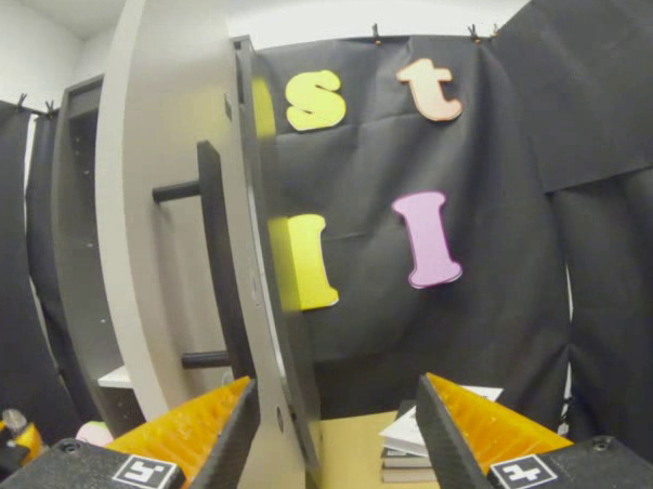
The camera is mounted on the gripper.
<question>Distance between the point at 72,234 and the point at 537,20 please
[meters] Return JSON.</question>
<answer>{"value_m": 1.378}</answer>
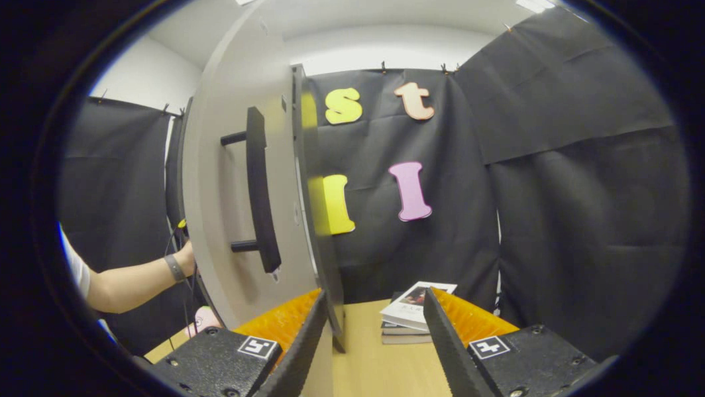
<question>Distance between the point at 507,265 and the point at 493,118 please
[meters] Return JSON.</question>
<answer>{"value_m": 0.834}</answer>
